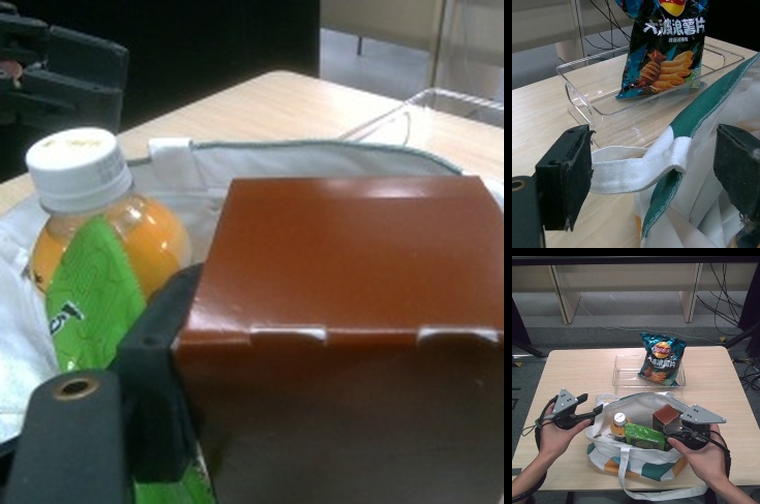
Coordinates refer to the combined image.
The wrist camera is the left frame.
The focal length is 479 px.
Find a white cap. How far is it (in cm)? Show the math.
Position in the image: (88, 206)
Edges: (36, 186), (123, 156)
Size in the image = sqrt((123 - 36)**2 + (186 - 156)**2) = 92 px
Real size ~ 2.9 cm
Distance from the camera = focal length * real size / size in the image = 479 * 2.9 / 92 = 15.1 cm
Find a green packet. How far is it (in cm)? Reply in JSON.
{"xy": [95, 297], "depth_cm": 14.2}
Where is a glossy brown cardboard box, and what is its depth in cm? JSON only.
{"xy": [369, 318], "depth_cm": 7.1}
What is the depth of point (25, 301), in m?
0.218
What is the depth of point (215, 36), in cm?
142.7
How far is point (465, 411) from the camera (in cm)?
7.6
